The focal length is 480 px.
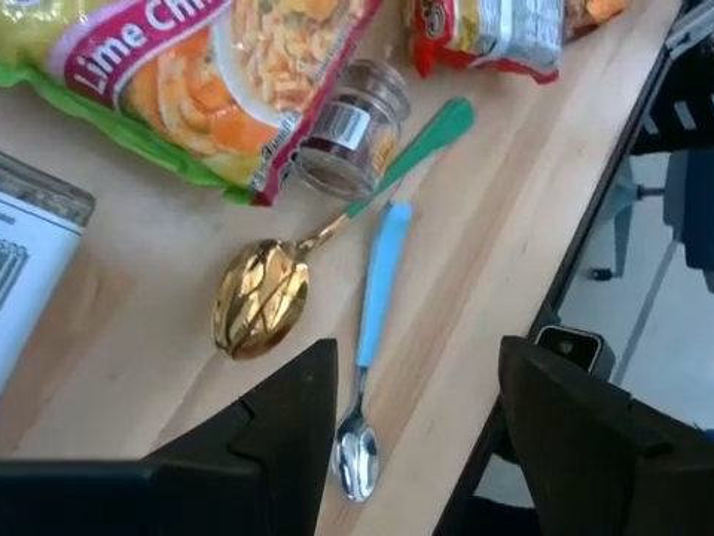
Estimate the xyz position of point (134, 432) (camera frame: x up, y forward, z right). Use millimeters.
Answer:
(-68, 200, -91)

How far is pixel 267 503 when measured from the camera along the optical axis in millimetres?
59

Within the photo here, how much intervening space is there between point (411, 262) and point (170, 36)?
16.4cm

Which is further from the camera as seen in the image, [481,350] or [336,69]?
[481,350]

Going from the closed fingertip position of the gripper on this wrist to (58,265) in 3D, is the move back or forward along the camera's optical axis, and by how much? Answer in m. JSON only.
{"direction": "forward", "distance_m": 0.039}

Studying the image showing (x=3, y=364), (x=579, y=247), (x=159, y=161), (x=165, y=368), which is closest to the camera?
(x=3, y=364)

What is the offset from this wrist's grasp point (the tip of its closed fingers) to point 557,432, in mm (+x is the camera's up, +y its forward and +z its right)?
(-7, -31, 18)

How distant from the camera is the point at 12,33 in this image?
0.483ft

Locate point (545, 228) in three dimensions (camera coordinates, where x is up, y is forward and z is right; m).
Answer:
(0.028, 0.338, 0.134)

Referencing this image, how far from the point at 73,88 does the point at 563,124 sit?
30.5 cm

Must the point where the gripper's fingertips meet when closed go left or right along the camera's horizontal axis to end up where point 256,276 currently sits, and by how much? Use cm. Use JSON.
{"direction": "left", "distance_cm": 5.5}

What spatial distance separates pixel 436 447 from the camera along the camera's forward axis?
11.55 inches

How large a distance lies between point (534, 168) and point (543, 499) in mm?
282

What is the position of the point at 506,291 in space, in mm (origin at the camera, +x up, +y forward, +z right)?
(-16, 319, 100)

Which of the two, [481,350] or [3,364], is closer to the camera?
[3,364]

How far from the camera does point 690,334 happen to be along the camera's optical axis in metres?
2.27

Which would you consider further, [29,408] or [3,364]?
[29,408]

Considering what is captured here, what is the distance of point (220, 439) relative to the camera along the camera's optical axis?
6.3cm

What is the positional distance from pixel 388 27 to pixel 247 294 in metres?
0.16

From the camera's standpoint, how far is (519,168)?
0.32 meters

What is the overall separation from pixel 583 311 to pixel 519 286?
1.62 m

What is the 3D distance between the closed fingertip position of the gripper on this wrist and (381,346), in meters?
0.16

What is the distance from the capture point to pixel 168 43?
156mm

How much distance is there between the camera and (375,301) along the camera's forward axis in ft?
0.83

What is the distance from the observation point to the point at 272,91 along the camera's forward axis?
17.1 cm

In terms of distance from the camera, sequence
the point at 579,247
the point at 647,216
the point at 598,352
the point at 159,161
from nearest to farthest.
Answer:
the point at 159,161 → the point at 598,352 → the point at 579,247 → the point at 647,216

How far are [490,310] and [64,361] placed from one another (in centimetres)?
23.5
